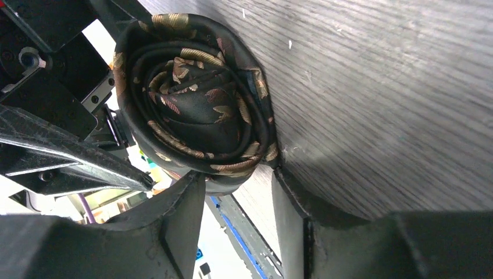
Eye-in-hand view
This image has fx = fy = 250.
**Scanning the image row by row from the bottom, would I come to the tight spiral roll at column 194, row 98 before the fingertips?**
no

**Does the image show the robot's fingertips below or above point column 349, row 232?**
above

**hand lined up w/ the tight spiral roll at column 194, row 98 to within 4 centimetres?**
no

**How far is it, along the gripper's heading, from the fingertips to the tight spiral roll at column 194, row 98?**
roughly 0.3 inches

